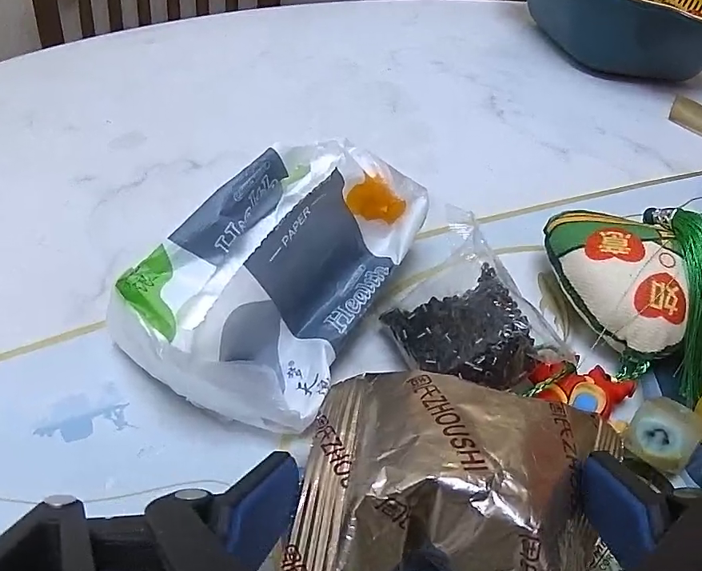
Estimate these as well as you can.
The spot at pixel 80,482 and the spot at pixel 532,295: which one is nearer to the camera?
The spot at pixel 80,482.
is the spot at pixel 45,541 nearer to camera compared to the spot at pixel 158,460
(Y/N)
Y.
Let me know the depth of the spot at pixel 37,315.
Roughly 0.229 meters.
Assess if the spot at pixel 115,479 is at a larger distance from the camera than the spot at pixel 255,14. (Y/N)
N.
